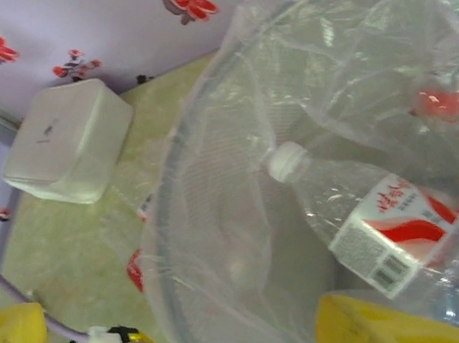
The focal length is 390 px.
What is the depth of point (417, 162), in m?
0.294
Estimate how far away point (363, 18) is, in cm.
21.1
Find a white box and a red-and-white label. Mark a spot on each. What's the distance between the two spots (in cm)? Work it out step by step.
White box: at (64, 152), depth ≈ 69.3 cm
Red-and-white label: at (399, 226), depth ≈ 22.6 cm
Difference in the image plane ≈ 33.6 cm
Depth difference = 69.3 − 22.6 = 46.7 cm
Straight-line distance = √(difference in the image plane² + depth difference²) = √(33.6² + 46.7²) = 57.5 cm
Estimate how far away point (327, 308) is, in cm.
8.7
